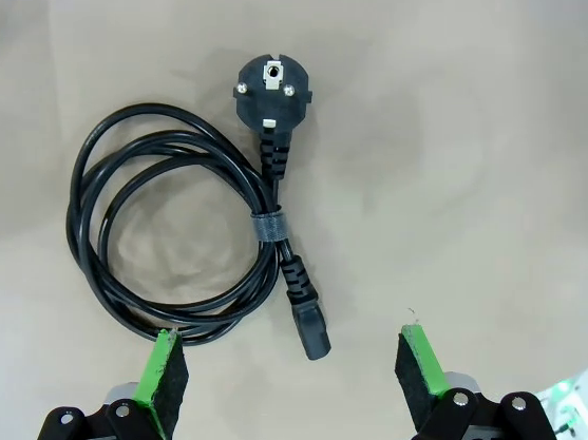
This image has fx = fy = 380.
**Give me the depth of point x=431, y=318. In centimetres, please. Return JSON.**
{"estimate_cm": 24.3}

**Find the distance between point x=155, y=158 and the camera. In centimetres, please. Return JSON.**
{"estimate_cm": 19.7}

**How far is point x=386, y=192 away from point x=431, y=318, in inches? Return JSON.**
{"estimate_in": 3.8}

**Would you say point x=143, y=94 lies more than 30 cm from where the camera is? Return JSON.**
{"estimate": false}

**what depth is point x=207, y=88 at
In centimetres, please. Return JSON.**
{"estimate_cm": 18.9}

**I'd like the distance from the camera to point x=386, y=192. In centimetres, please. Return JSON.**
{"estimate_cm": 21.4}

